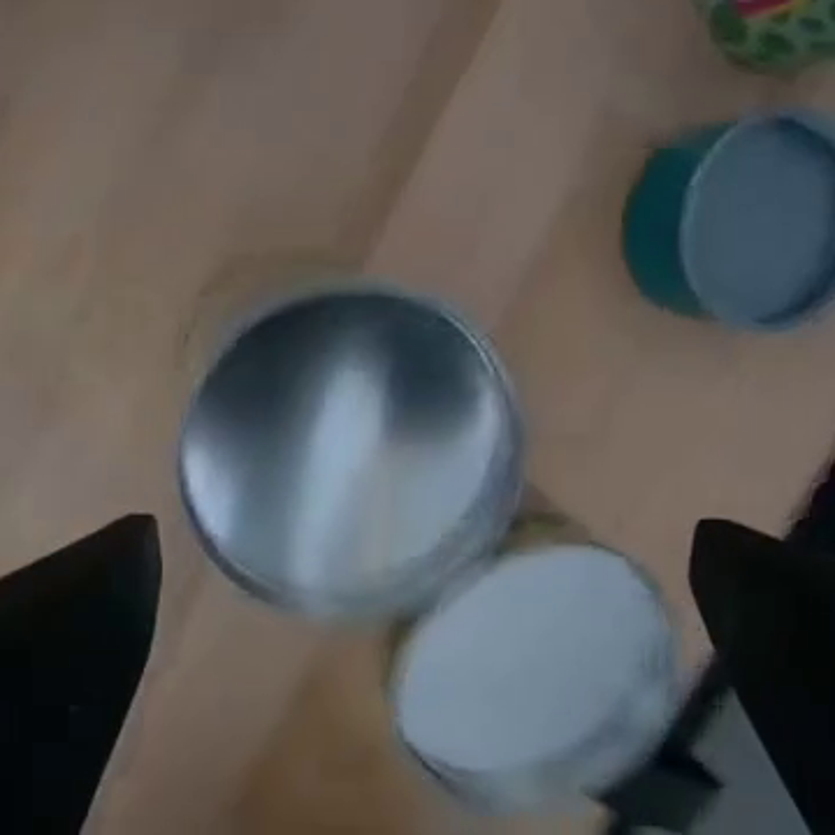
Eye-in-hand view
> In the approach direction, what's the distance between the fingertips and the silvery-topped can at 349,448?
4.0 centimeters
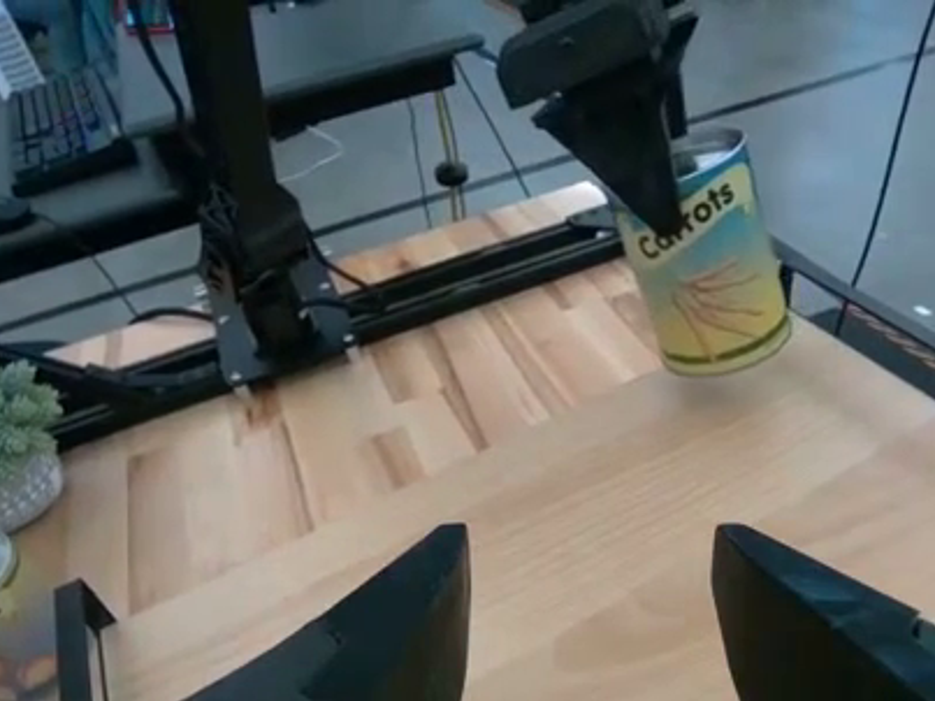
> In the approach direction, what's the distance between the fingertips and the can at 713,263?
25.3 centimeters
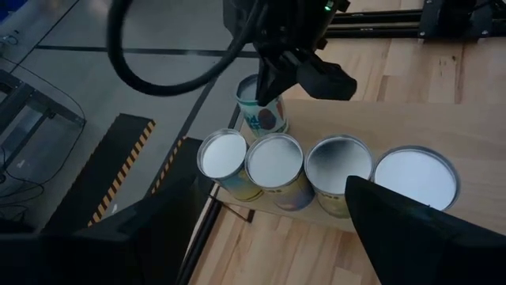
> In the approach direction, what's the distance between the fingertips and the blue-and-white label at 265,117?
26.1 centimeters
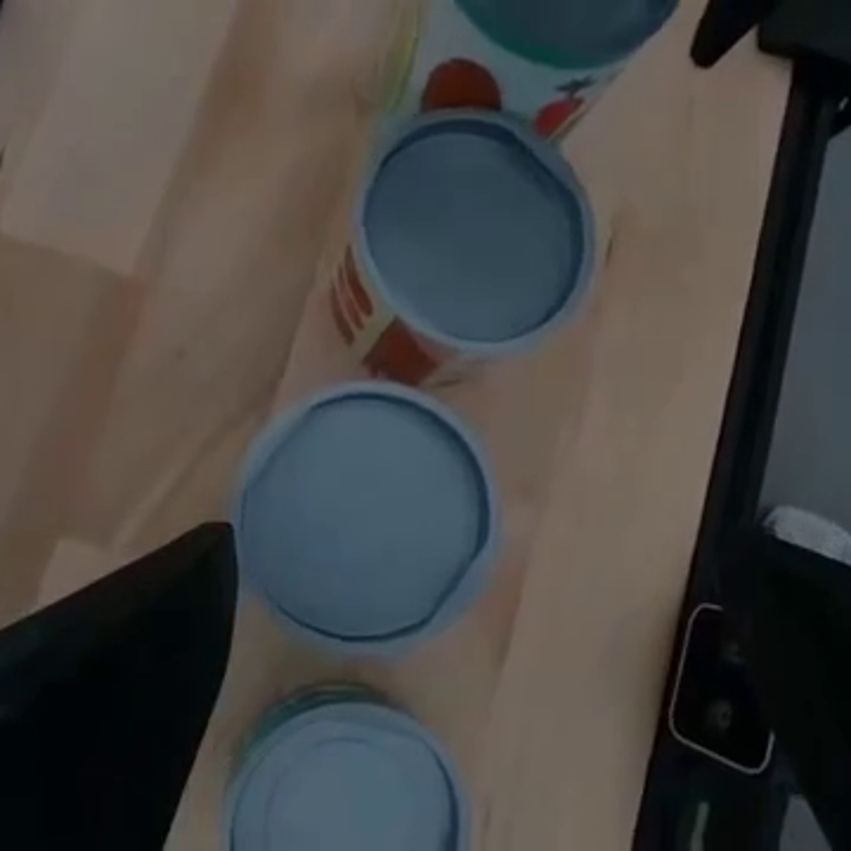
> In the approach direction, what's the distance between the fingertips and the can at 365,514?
7.3 centimeters
